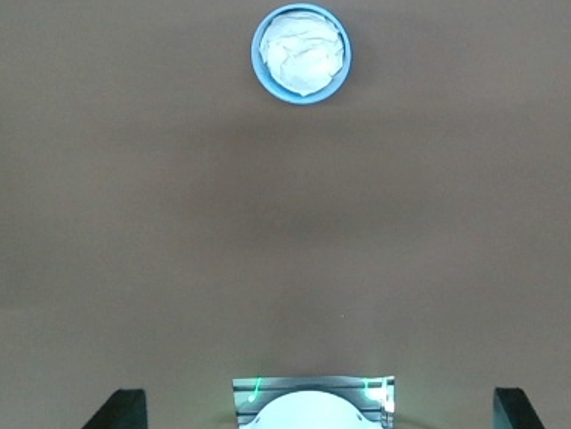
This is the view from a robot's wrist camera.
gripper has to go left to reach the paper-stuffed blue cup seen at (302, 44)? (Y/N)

Y

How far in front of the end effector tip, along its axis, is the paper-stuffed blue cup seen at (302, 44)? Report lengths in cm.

About 34.3 centimeters.

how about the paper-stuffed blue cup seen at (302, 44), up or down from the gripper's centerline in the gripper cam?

Up.

